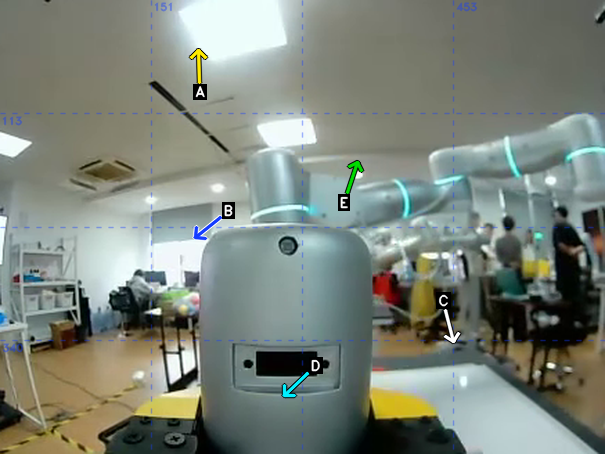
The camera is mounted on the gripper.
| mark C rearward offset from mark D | 1.95 meters |
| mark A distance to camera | 1.81 meters |
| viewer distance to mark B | 5.36 meters |
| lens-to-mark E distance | 4.15 meters |
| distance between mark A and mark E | 2.83 meters |
